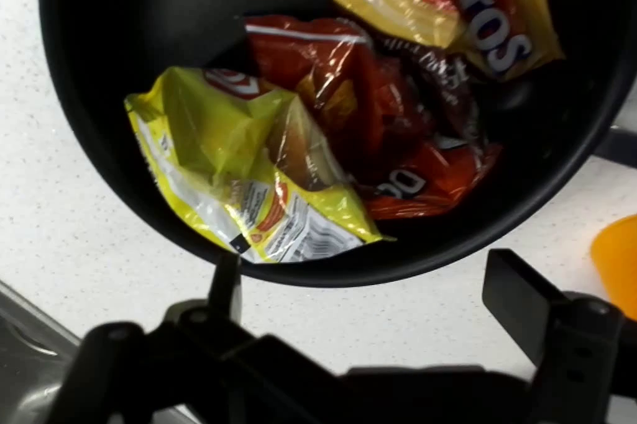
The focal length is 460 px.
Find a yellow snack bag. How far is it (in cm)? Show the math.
Location: (247, 171)
Edges: (188, 68), (298, 261)
Size in the image = √((298 − 188)² + (261 − 68)²) = 222 px
Real size ≈ 10.8 cm
Depth = focal length × real size / size in the image = 460 × 10.8 / 222 = 22.4 cm
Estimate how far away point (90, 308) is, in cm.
43.6
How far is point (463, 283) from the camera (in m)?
0.372
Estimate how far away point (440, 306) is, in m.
0.392
